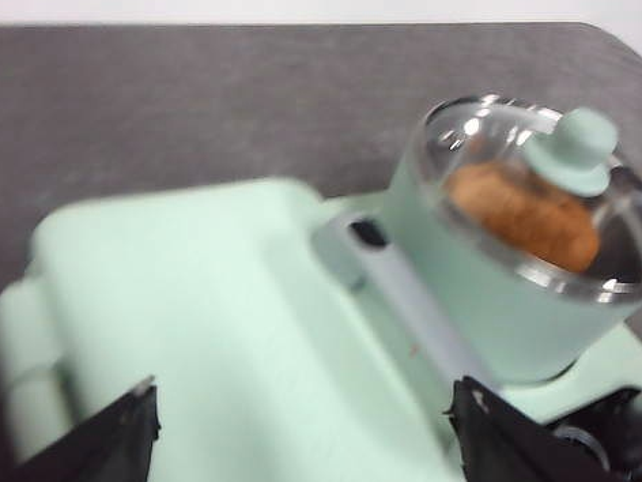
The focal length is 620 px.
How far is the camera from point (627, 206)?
377 millimetres

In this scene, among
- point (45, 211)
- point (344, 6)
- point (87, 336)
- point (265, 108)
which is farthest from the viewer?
point (344, 6)

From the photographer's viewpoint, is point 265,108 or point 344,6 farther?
point 344,6

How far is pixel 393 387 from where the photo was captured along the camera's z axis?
294 millimetres

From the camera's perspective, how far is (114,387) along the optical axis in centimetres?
25.4

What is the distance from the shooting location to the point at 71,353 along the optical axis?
10.37 inches

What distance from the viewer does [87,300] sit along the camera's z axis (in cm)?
27.8

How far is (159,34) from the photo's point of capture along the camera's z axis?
0.61 m

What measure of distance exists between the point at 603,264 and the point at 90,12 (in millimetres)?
494

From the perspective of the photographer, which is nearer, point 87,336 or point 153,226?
point 87,336

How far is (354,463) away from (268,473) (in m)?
0.04

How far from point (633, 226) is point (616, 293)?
0.08 metres

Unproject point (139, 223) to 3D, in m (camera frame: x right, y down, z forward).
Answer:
(-0.094, -0.009, 0.318)

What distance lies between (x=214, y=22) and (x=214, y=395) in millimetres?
494

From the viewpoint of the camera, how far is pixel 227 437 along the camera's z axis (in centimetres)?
25.4

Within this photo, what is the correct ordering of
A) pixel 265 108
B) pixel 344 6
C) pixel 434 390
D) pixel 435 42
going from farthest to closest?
pixel 435 42 → pixel 344 6 → pixel 265 108 → pixel 434 390

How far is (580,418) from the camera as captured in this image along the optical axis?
0.35 meters

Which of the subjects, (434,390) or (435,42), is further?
(435,42)

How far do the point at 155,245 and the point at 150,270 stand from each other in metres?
0.02

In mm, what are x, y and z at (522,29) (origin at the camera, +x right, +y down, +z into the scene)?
(283, -297, 884)

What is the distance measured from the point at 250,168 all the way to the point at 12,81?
0.20 metres

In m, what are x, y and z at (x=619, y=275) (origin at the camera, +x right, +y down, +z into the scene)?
(0.168, 0.020, 0.354)

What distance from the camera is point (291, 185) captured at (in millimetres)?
376
